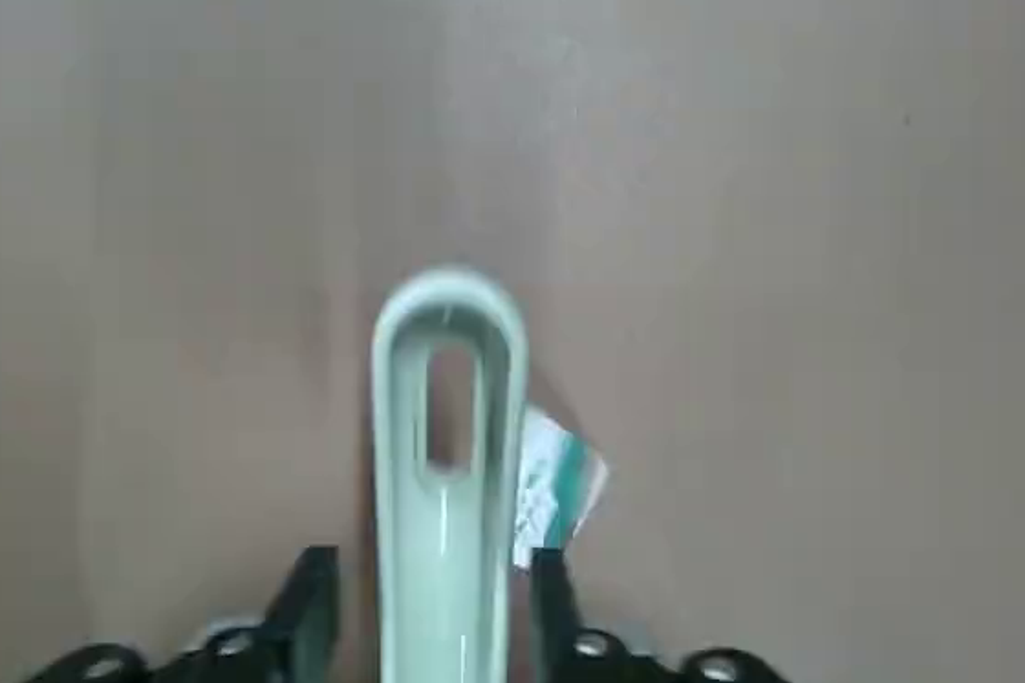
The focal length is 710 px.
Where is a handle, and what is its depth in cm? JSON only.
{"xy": [443, 520], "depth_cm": 15.6}
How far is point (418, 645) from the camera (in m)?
0.158
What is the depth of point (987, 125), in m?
0.234
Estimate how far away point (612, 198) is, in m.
0.232
